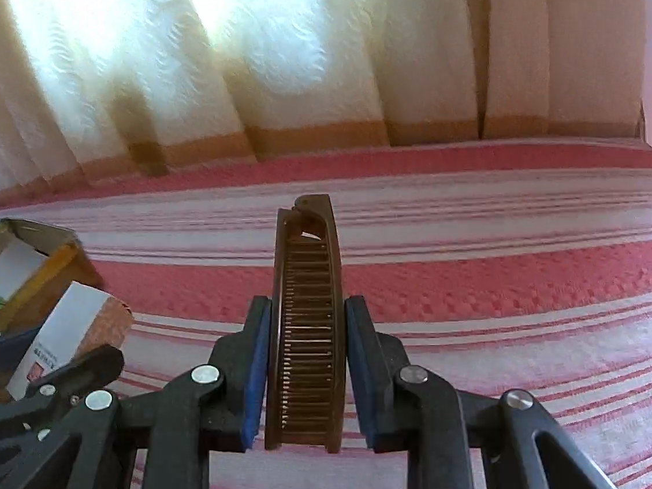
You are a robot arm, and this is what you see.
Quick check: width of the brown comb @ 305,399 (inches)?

0.9 inches.

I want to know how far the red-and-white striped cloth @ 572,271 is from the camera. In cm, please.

18.5 centimetres.

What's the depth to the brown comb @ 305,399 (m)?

0.099 metres.

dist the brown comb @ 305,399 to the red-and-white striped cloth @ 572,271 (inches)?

7.8 inches.

